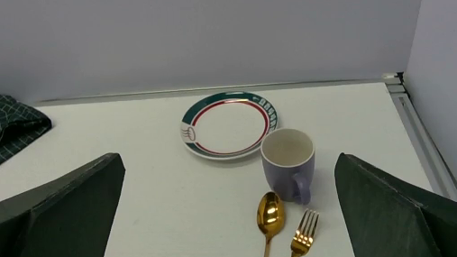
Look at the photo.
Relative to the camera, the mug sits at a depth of 0.570 m.
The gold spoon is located 0.418 m from the end effector's fingertips.
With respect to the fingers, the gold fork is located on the right.
